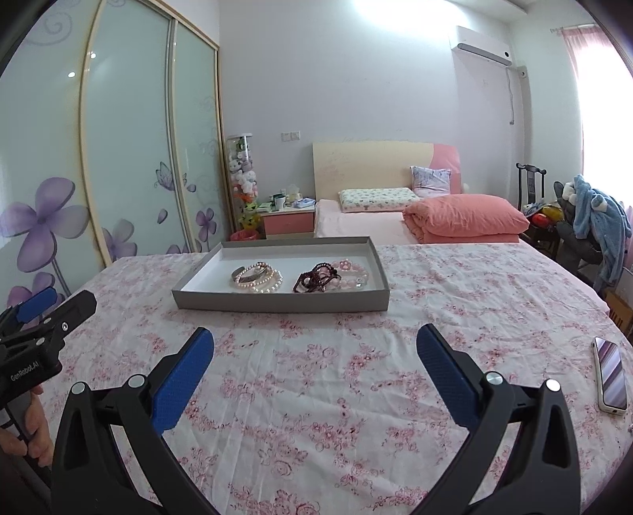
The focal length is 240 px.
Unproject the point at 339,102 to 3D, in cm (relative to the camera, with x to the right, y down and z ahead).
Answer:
(21.5, -145.9, 196.7)

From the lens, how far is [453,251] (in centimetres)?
47.8

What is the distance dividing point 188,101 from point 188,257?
1661 mm

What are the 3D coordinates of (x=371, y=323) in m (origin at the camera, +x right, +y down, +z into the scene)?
(0.070, 0.084, 0.300)

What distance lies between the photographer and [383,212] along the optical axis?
1.832 m

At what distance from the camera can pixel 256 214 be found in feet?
7.133

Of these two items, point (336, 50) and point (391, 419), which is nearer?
point (391, 419)

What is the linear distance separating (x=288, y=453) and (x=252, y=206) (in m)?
2.207

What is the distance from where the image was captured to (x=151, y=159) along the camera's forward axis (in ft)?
3.778

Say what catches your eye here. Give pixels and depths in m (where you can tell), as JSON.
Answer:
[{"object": "phone", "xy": [612, 375]}, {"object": "grey tray", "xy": [277, 303], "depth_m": 0.323}, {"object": "dark red bead string", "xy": [316, 278]}]

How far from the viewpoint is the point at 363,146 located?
82.00 inches

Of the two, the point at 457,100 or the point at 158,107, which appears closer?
the point at 158,107

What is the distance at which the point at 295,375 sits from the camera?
233 mm

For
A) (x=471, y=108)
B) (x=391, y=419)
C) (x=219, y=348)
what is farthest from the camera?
(x=471, y=108)

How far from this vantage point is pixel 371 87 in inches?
74.37

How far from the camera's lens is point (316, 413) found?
0.189 m

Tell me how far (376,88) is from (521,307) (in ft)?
7.734

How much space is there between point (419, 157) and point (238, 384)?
94.89 inches
